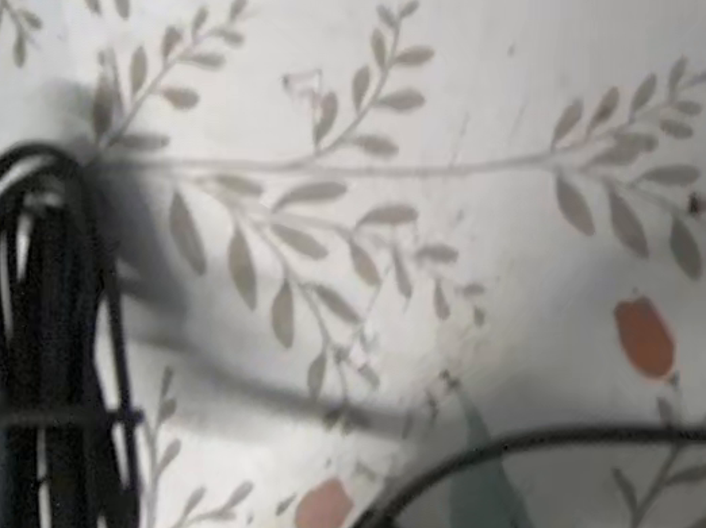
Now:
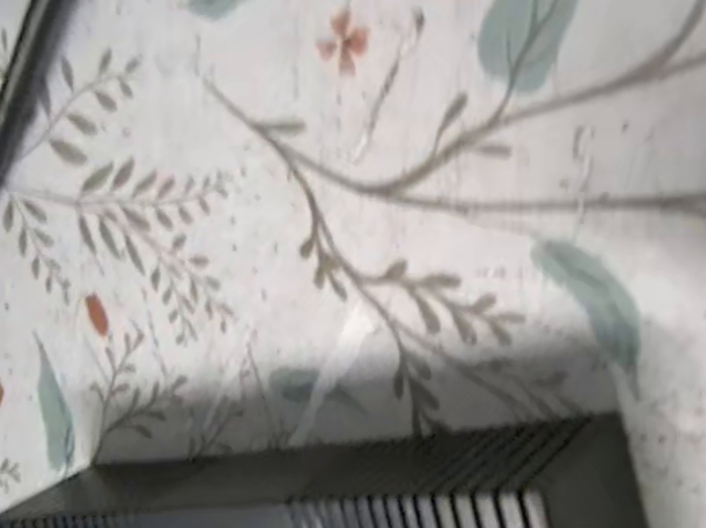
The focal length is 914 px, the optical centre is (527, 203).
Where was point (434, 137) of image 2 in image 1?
out of view
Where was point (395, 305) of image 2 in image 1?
out of view
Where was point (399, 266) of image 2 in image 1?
out of view
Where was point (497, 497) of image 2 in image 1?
out of view
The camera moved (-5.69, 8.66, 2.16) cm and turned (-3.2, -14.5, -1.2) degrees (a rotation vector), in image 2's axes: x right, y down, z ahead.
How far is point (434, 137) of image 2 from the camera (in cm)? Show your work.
In image 1: out of view, so can't triangulate
Depth by eye ≈ 15.6 cm
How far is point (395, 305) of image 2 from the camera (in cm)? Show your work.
In image 1: out of view, so can't triangulate
Depth by eye ≈ 16.6 cm
